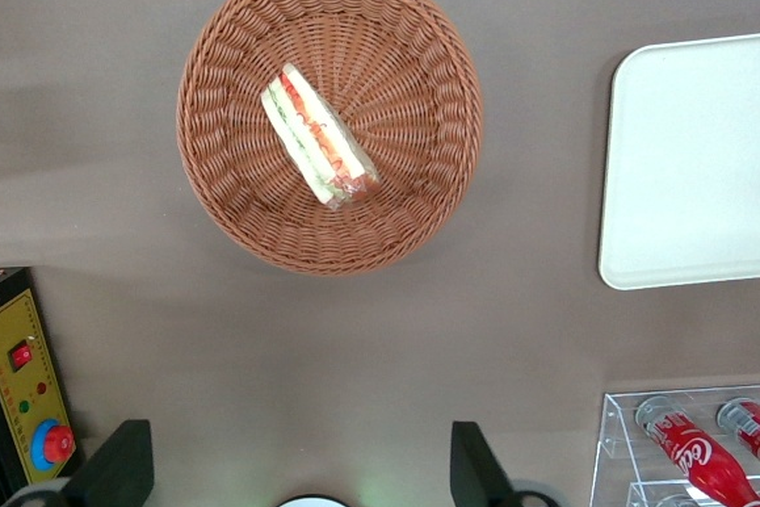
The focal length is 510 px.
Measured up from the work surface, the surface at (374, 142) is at 16 mm.
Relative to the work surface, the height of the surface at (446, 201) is 58 mm.
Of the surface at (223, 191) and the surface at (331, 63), the surface at (223, 191) is higher.
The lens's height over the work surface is 555 mm.
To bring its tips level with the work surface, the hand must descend 420 mm.
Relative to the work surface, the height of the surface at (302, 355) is 0 mm.
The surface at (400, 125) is 17 mm above the work surface.
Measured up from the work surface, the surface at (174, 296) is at 0 mm.
